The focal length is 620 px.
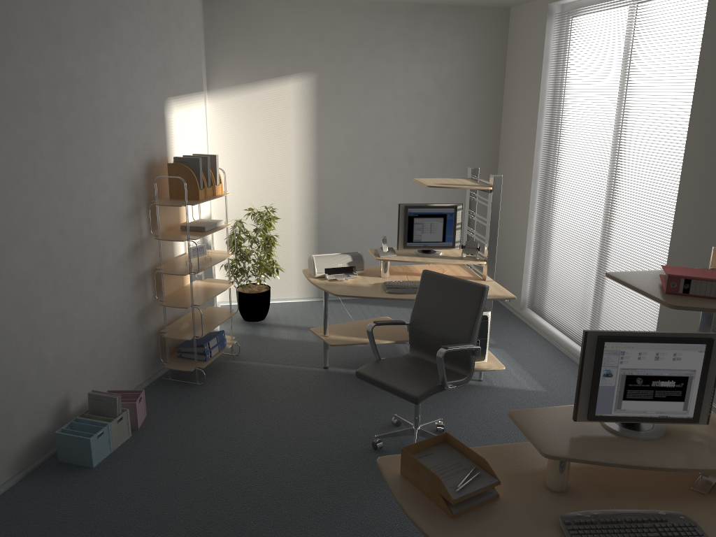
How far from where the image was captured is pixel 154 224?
182 inches

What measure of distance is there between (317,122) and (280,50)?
75 cm

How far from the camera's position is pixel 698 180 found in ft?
12.4

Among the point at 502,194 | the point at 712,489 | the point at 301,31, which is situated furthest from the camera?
the point at 502,194

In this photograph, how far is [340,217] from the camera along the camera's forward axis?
6464 mm

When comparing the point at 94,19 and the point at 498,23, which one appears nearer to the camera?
the point at 94,19

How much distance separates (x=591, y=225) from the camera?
16.7 feet

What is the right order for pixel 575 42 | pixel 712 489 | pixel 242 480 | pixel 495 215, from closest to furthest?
1. pixel 712 489
2. pixel 242 480
3. pixel 495 215
4. pixel 575 42

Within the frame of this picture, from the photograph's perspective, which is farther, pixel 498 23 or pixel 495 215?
pixel 498 23

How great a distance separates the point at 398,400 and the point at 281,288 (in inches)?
95.9

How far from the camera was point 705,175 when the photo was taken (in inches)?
147

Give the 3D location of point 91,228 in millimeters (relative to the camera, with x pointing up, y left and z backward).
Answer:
(257, 1699, -3959)

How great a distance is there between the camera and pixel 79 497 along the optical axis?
3385 millimetres

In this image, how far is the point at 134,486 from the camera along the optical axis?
3.49 metres

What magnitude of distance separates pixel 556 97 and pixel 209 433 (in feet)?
13.7

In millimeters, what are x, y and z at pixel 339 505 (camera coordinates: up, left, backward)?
(-1283, 100, -3351)

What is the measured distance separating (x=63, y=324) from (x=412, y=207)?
8.61 feet

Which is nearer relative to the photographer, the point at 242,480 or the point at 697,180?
the point at 242,480

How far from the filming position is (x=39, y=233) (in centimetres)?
354

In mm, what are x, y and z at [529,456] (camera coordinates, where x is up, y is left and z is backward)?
(-768, -700, -2529)

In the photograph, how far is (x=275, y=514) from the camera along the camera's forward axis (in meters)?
3.27

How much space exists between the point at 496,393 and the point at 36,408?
10.1 feet

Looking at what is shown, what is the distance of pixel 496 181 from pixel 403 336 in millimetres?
1410
